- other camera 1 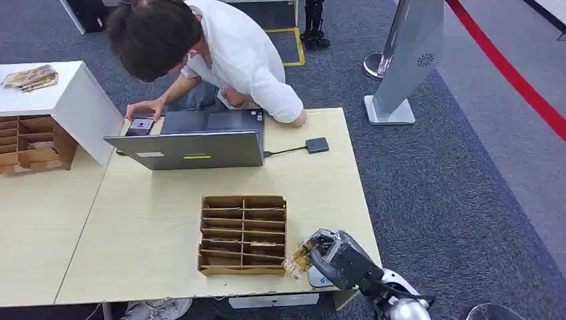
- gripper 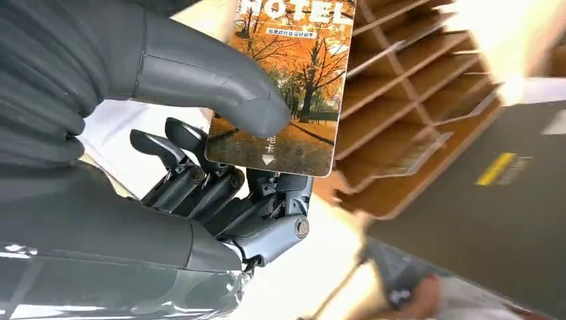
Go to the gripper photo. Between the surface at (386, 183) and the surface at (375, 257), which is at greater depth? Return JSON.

{"result": "surface at (375, 257)"}

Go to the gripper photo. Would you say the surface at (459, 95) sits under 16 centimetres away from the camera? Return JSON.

{"result": false}

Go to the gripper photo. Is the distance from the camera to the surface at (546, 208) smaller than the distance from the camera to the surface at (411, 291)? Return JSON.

{"result": true}

